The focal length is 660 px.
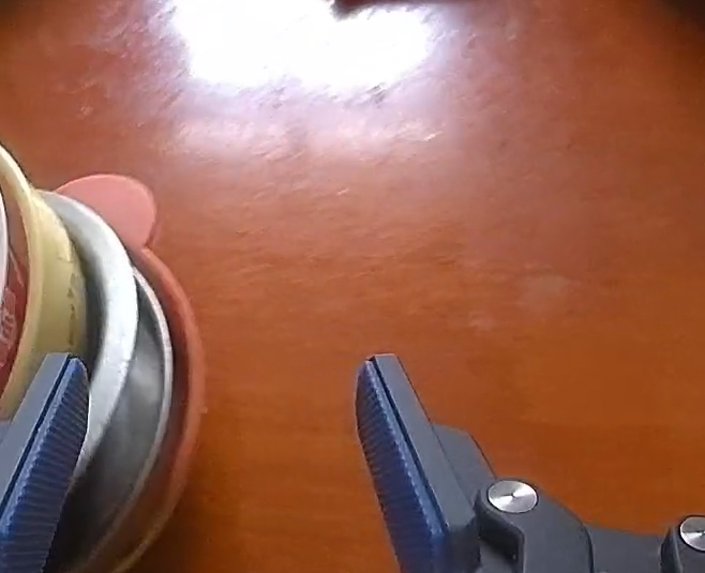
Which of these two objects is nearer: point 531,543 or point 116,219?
point 531,543

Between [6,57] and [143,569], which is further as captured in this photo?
[6,57]

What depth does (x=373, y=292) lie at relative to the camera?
231mm

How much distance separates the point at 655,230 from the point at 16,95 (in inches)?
12.21

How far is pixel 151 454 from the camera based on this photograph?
148 mm

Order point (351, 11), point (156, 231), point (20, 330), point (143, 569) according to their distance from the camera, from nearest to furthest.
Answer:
1. point (20, 330)
2. point (143, 569)
3. point (156, 231)
4. point (351, 11)

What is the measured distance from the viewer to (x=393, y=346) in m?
0.220

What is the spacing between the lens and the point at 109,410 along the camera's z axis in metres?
0.137

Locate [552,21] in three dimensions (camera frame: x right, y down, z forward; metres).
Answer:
(0.106, -0.129, 0.307)

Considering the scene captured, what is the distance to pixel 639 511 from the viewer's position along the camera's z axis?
18.4 cm

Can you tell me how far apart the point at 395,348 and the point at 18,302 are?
127 millimetres

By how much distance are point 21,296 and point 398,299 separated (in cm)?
13.4

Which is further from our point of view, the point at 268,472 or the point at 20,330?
the point at 268,472

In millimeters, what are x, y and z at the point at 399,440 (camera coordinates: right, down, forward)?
(7, 23, 99)

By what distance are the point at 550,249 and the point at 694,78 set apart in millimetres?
134

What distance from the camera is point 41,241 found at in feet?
0.446

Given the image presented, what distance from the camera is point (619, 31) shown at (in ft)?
0.988

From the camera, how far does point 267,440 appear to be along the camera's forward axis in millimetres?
204

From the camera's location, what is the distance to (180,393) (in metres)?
0.164

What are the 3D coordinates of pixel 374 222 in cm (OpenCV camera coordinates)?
(0.8, -2.4, 24.7)

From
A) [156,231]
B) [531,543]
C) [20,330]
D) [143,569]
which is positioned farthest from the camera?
[156,231]

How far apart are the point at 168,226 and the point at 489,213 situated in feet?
0.407

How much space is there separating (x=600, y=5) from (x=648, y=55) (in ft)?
0.143
